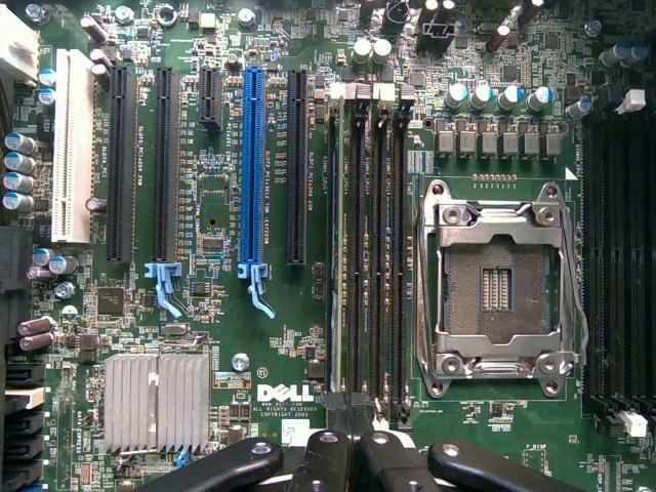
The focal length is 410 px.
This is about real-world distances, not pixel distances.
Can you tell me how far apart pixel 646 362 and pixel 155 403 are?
23.4 cm

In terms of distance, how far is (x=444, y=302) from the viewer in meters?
0.192

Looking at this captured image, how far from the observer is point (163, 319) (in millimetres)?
191

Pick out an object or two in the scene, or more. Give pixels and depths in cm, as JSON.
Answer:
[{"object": "CPU socket", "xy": [496, 287], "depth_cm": 19.4}, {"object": "motherboard", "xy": [221, 174], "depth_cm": 19.4}, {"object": "finned heatsink", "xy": [157, 400], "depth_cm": 18.3}]

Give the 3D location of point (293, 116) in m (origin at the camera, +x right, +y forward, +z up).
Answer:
(-0.016, 0.188, 0.063)

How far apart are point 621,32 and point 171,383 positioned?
27.9 cm

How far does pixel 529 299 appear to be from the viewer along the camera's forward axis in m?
0.194

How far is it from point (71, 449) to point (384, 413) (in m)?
0.148

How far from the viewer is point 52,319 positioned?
7.46 inches

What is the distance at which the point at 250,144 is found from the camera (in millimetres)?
186

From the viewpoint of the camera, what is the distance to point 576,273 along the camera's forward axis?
19.6cm

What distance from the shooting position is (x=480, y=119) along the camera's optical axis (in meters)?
0.198

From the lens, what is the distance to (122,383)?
180mm

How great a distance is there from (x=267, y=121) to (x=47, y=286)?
13.1 centimetres

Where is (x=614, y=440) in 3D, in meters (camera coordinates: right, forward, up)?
(0.141, 0.196, -0.093)
